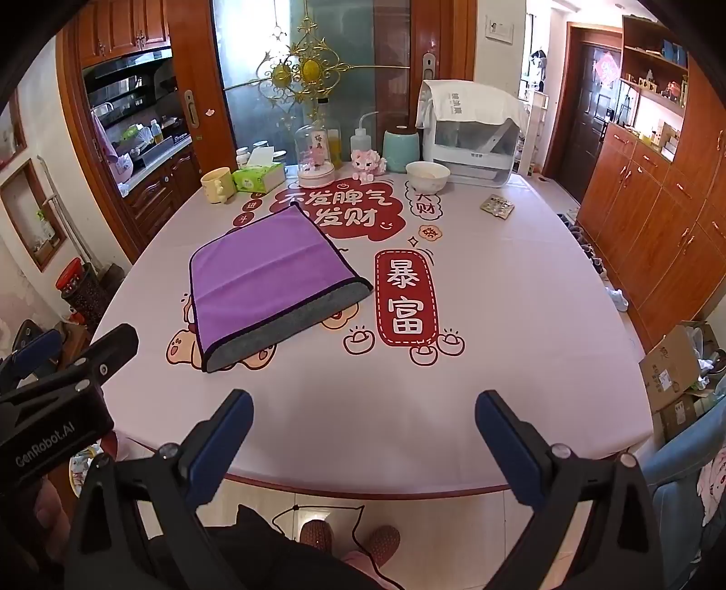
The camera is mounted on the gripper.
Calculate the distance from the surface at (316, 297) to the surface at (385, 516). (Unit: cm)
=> I'd say 85.7 centimetres.
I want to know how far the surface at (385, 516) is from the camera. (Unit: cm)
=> Approximately 79.5 centimetres.
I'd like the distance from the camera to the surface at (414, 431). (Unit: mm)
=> Maybe 315 millimetres.
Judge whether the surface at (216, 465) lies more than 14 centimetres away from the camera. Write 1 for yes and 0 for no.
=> 0
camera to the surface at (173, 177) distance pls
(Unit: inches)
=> The camera is 54.5 inches from the surface at (173, 177).
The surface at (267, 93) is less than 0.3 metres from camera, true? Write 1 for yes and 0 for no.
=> 0
